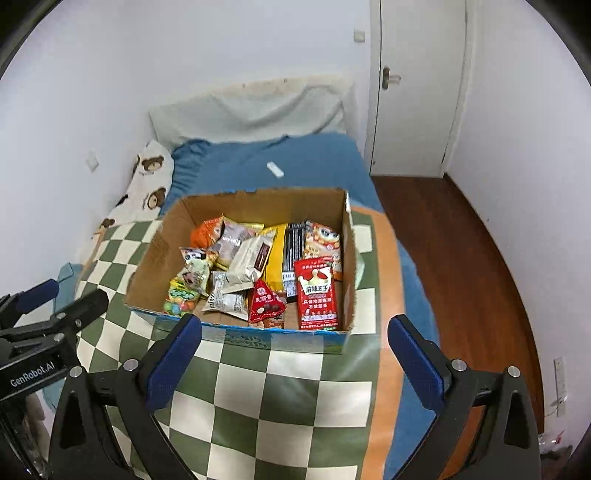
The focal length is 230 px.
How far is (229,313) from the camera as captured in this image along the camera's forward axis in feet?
1.103

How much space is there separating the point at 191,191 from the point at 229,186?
0.234 meters

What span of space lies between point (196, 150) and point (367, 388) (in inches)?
64.48

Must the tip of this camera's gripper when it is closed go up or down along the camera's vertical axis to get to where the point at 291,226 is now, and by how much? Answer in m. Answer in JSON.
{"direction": "up", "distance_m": 0.077}

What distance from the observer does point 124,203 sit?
1028 millimetres

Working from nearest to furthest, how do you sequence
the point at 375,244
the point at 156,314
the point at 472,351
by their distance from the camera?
the point at 156,314, the point at 375,244, the point at 472,351

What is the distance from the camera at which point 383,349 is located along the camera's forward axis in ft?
0.939

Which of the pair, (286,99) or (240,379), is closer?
(240,379)

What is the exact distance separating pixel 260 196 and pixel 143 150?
1.390 meters

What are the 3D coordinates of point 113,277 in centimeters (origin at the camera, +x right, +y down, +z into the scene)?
(-42.6, 6.8, 41.4)

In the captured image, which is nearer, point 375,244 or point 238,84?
point 375,244

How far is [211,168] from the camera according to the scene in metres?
1.273

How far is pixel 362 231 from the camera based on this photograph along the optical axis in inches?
16.57

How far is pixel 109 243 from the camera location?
492 millimetres

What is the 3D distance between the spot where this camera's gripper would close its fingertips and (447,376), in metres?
0.090

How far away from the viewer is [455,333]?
97.9 centimetres

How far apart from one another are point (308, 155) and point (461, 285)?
4.137ft

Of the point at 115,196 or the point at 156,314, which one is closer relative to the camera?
the point at 156,314

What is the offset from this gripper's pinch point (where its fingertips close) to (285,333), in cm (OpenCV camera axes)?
(-1.0, 5.3, 10.2)

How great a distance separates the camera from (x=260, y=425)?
24.8cm

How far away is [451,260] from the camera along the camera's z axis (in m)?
1.281

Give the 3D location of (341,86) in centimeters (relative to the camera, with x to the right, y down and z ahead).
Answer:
(31.4, -107.4, 120.3)

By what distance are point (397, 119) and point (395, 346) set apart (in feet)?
6.130

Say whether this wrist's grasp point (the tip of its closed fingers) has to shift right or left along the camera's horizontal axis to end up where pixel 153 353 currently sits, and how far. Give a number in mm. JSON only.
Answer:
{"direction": "left", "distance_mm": 56}

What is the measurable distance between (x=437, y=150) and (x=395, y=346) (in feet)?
7.161

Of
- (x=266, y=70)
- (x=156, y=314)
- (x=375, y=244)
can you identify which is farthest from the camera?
(x=266, y=70)

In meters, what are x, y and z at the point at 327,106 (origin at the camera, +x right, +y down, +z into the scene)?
(0.231, -0.960, 1.308)
